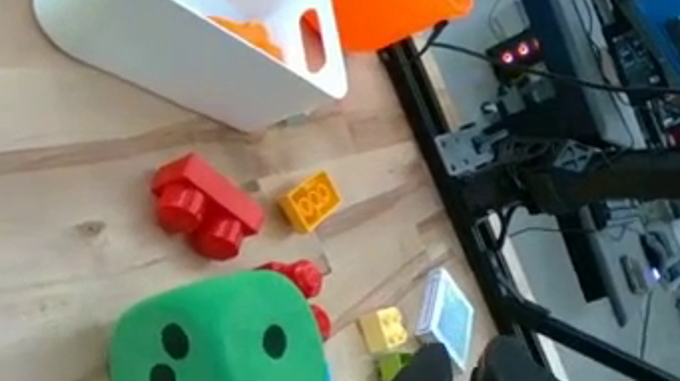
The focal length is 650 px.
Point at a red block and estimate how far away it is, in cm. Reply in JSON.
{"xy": [206, 210], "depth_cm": 38.9}
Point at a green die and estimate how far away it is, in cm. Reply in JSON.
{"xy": [216, 344], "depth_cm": 28.9}
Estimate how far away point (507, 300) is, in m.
0.776
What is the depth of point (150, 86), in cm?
40.4
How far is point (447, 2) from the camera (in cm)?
58.7
